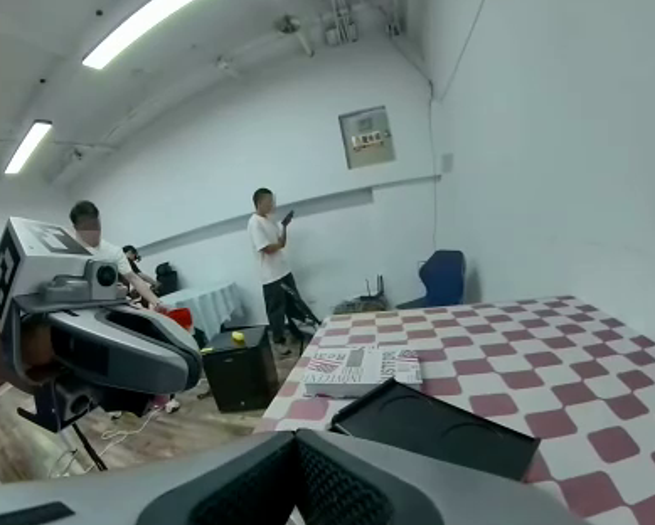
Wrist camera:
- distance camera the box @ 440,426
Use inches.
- Estimated at 11.1 inches.
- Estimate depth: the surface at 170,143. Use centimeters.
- Depth: 282.9 centimeters.
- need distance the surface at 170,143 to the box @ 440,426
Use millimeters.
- ~3764 millimeters
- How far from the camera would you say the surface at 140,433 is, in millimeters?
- Looks like 1293 millimeters.
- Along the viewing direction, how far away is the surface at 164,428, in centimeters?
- 137.1 centimeters, roughly.
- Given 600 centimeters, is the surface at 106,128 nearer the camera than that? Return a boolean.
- True
